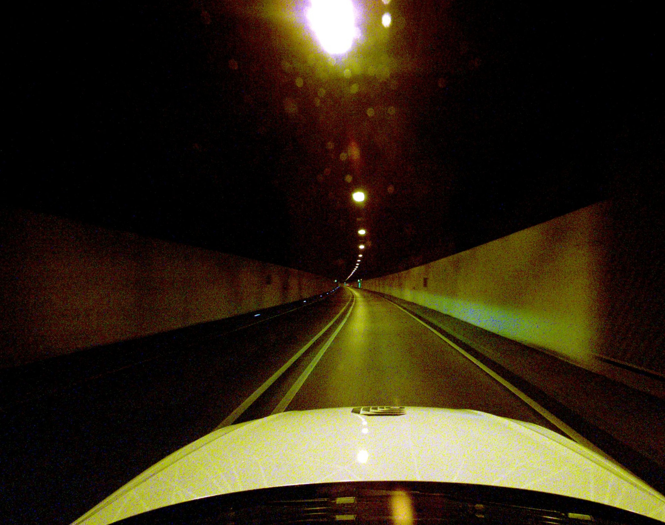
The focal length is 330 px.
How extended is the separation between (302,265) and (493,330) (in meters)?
24.5

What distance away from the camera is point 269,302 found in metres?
20.7

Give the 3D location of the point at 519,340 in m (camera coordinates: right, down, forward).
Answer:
(4.29, 1.76, 6.90)

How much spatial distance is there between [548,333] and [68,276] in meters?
9.61

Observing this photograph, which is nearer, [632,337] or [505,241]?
[632,337]

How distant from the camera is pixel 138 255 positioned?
9.34 m

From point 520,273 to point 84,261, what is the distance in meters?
9.56

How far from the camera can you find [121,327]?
28.5 feet

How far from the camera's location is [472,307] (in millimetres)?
10363

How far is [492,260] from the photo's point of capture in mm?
8840

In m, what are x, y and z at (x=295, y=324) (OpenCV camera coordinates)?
(-1.31, 2.32, 12.50)

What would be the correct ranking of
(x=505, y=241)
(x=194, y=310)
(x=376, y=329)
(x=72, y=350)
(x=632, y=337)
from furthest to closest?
1. (x=194, y=310)
2. (x=376, y=329)
3. (x=505, y=241)
4. (x=72, y=350)
5. (x=632, y=337)

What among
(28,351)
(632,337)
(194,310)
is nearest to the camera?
(632,337)

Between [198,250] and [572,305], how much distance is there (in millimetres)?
11420

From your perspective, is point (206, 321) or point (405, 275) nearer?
point (206, 321)

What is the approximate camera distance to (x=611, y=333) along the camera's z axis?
4057 millimetres

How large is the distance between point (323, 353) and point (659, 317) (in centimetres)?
565

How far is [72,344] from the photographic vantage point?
737 centimetres

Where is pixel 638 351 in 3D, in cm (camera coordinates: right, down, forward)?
(383, 109, 356)

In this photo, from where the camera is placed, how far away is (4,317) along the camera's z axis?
6160mm

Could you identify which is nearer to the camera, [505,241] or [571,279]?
[571,279]

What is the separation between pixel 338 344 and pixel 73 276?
5.74m

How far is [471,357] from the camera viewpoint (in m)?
6.22
